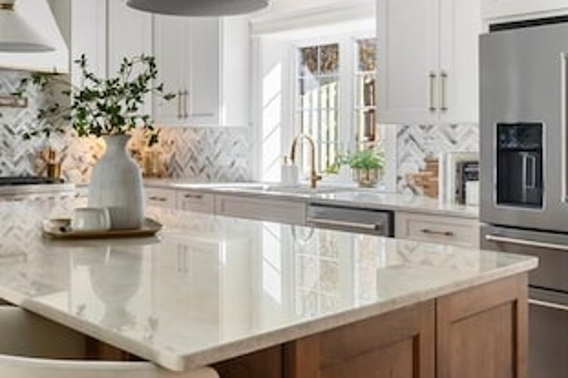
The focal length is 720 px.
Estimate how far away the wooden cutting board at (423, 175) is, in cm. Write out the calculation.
Edges: (428, 156), (428, 197)
Physical span ≈ 24.2 cm
Span in the image = 197 - 156 = 41 px
Distance from the camera = focal length × physical span / span in the image = 720 × 24.2 / 41 = 425.0 cm
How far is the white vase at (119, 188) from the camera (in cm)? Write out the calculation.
Edges: (115, 134), (115, 229)
Physical span ≈ 33.9 cm
Span in the image = 229 - 134 = 95 px
Distance from the camera = focal length × physical span / span in the image = 720 × 33.9 / 95 = 256.9 cm
